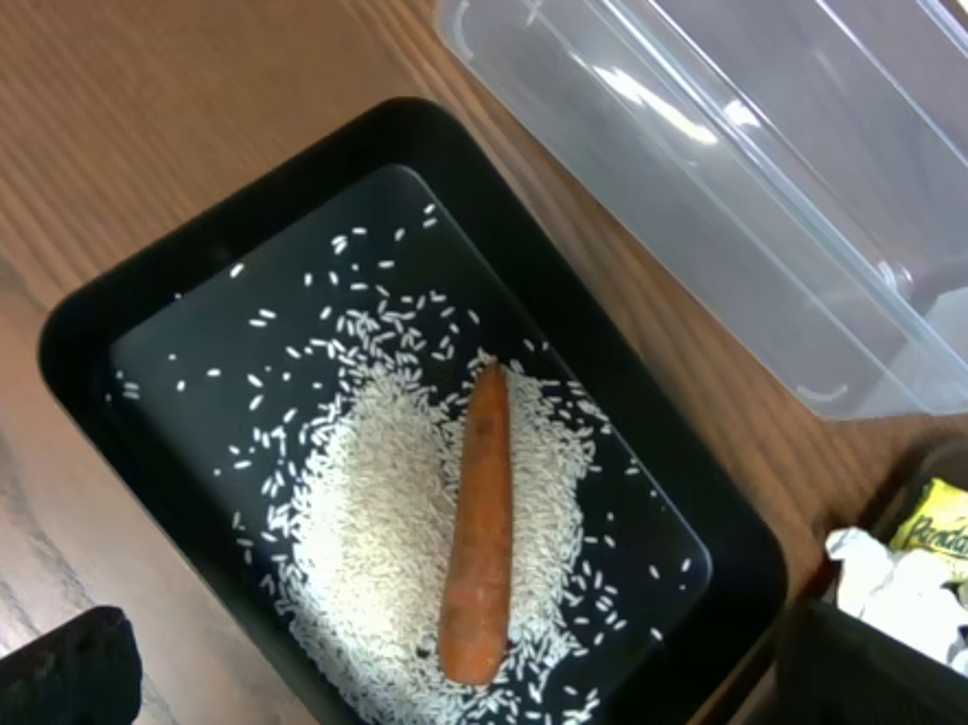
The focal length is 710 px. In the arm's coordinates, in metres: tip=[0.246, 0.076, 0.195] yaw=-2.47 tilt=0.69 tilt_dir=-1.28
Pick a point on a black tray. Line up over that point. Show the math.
Black tray: at (152, 325)
Going straight down, the gripper lands at: (300, 559)
Offset right in the image ≈ -0.063 m
Offset up in the image ≈ 0.092 m
Image right, in the arm's axes = (cos(yaw), sin(yaw)) = (cos(-2.47), sin(-2.47)) = (-0.783, -0.622)
Image up, in the arm's axes = (-sin(yaw), cos(yaw)) = (0.622, -0.783)
Move = offset right * image right + offset up * image up = -0.063 * (-0.783, -0.622) + 0.092 * (0.622, -0.783) = (0.107, -0.033) m
Goal = tip + move = (0.246, 0.076) + (0.107, -0.033) = (0.353, 0.043) m
Length of the move = sqrt(0.107^2 + (-0.033)^2) = 0.112 m
Lined up already (within 0.02 m)? 0.112 >= 0.02, so no
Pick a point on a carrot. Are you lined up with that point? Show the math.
Carrot: at (474, 627)
Going straight down, the gripper lands at: (300, 559)
Offset right in the image ≈ 0.063 m
Offset up in the image ≈ -0.023 m
Image right, in the arm's axes = (cos(yaw), sin(yaw)) = (cos(-2.47), sin(-2.47)) = (-0.783, -0.622)
Image up, in the arm's axes = (-sin(yaw), cos(yaw)) = (0.622, -0.783)
Move = offset right * image right + offset up * image up = 0.063 * (-0.783, -0.622) + (-0.023) * (0.622, -0.783) = (-0.064, -0.021) m
Goal = tip + move = (0.246, 0.076) + (-0.064, -0.021) = (0.182, 0.055) m
Length of the move = sqrt((-0.064)^2 + (-0.021)^2) = 0.067 m
Lined up (within 0.02 m)? 0.067 >= 0.02, so no
